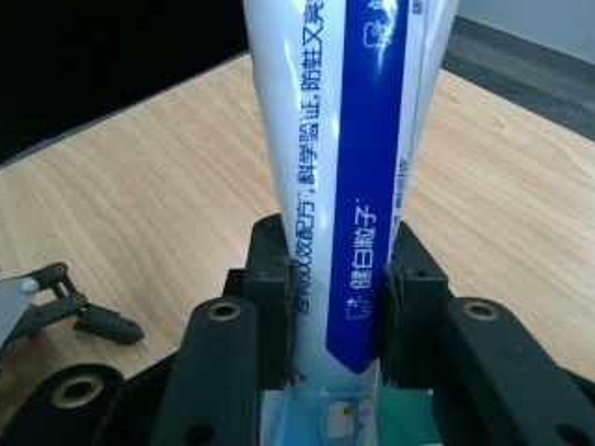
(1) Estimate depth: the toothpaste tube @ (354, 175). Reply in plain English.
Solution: The depth of the toothpaste tube @ (354, 175) is 3.0 in.
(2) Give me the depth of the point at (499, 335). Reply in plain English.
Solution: The distance from the camera to the point at (499, 335) comes out to 2.6 in.
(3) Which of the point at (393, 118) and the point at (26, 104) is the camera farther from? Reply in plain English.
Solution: In terms of distance to the camera, between the point at (393, 118) and the point at (26, 104) the larger belongs to the point at (26, 104).
